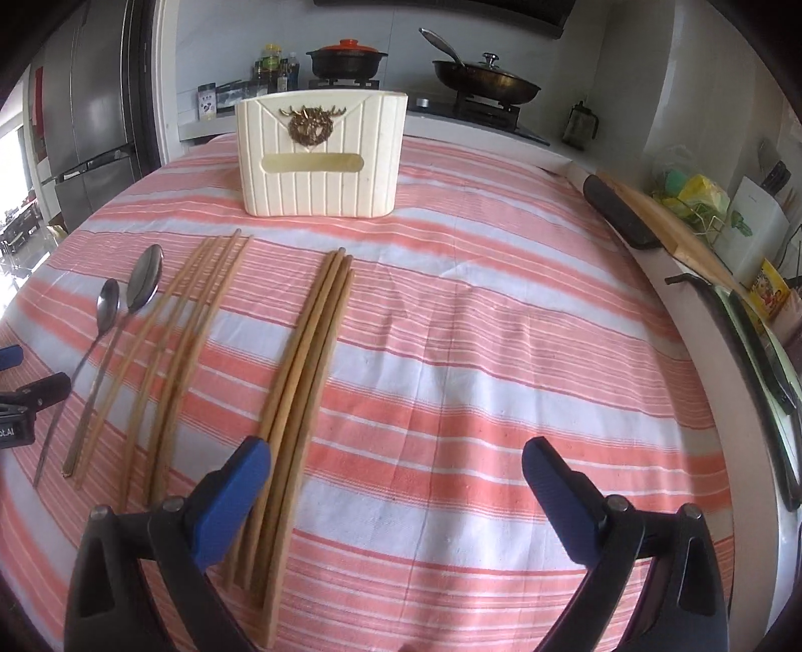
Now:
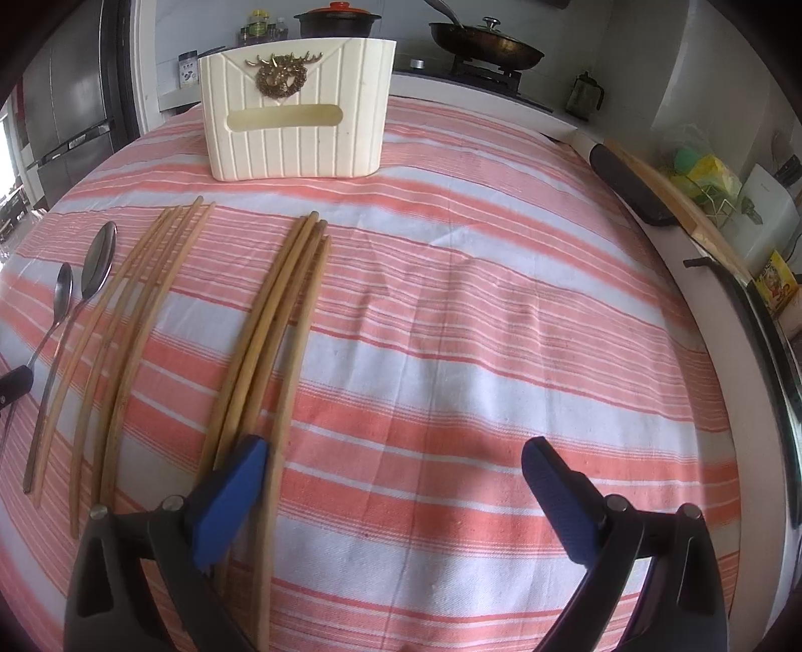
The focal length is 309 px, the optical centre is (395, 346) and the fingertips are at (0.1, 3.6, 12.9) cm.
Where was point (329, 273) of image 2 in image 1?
[358, 299]
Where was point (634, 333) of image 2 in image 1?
[616, 345]
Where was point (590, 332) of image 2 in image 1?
[575, 345]
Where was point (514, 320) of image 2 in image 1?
[509, 336]
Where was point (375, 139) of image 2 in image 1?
[390, 184]
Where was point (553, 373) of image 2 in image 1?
[541, 377]
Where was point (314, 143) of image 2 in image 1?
[338, 187]
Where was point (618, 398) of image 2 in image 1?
[600, 397]
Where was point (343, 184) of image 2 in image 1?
[363, 223]
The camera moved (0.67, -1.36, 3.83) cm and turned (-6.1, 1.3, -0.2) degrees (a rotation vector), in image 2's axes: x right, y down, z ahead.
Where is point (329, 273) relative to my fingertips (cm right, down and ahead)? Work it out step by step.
Same point in image 1: (358, 299)
Lens distortion: too large to triangulate
Depth ≈ 16.5 cm
Right of the camera ≈ -3.7 cm
Down from the camera ≈ -4.1 cm
From the fingertips = (right, down, depth) - fingertips = (-3.7, -4.1, 16.5) - (0.1, 3.6, 12.9) = (-3.8, -7.7, 3.6) cm
Between the fingers? no
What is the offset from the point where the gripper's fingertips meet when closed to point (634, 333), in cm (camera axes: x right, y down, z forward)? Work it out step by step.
Same point in image 1: (616, 345)
Lens distortion: too large to triangulate
Depth ≈ 17.6 cm
Right of the camera ≈ 17.5 cm
Down from the camera ≈ -1.0 cm
From the fingertips = (right, down, depth) - fingertips = (17.5, -1.0, 17.6) - (0.1, 3.6, 12.9) = (17.4, -4.6, 4.7) cm
Between the fingers? no
